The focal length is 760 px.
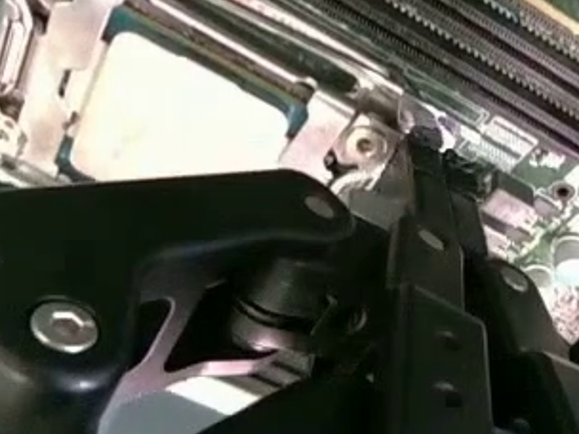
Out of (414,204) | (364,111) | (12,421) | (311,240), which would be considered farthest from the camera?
(364,111)

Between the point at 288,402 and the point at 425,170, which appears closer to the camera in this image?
the point at 288,402

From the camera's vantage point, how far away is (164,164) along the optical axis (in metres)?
0.170

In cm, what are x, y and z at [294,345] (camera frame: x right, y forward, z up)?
(0.1, 11.0, -1.9)

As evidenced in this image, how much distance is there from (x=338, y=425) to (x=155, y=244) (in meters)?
0.030

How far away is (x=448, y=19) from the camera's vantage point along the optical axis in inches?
5.40

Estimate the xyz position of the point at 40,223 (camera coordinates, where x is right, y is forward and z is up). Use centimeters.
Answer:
(-2.7, 8.6, -0.1)

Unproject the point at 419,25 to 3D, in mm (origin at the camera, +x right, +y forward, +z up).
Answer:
(25, 142, 36)

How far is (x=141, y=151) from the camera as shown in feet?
0.554

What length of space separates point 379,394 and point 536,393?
2.4cm

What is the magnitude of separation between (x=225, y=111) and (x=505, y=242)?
0.236 feet

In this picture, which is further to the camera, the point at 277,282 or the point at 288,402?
the point at 277,282

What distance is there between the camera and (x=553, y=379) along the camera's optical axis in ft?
0.296

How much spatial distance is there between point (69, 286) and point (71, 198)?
1.5 cm

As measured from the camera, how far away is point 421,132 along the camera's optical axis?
156mm

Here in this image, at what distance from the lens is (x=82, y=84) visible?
0.161 metres

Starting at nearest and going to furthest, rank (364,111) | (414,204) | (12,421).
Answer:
(12,421) → (414,204) → (364,111)

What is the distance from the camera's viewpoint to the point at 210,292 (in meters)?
0.110

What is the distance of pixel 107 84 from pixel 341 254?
0.073 metres

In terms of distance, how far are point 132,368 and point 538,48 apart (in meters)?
0.092

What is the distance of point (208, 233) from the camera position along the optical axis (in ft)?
0.319

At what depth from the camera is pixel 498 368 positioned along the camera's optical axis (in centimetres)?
10.3

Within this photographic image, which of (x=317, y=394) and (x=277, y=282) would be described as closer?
(x=317, y=394)
